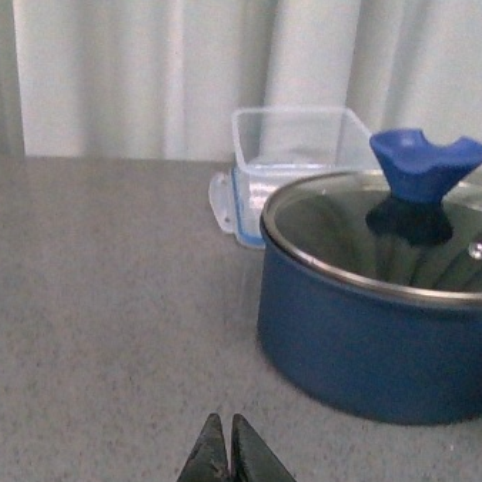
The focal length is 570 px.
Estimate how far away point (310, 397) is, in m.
0.34
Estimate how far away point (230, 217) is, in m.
0.54
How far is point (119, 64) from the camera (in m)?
0.69
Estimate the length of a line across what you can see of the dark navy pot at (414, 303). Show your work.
Actual size ≈ 16.6 cm
Edges: (388, 131), (459, 419)
Size in the image = √((459 - 388)² + (419 - 131)²) = 297 px
